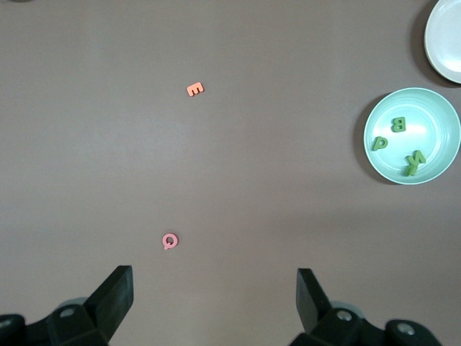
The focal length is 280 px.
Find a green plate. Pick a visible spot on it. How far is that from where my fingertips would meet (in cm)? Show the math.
Where the fingertips would meet: at (215, 281), depth ≈ 16.4 cm
Green plate: at (412, 133), depth ≈ 58.5 cm
Ahead = object depth - fingertip depth = 58.5 - 16.4 = 42.1 cm
Right of the fingertips ≈ 39.0 cm
Down from the fingertips ≈ -15.2 cm
Distance = √(ahead² + right² + down²) = √(42.1² + 39.0² + (-15.2)²) = 59.4 cm
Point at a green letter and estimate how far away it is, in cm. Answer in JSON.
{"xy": [399, 122], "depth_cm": 58.2}
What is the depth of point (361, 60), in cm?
58.4
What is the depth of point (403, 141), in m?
0.587
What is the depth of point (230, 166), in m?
0.607
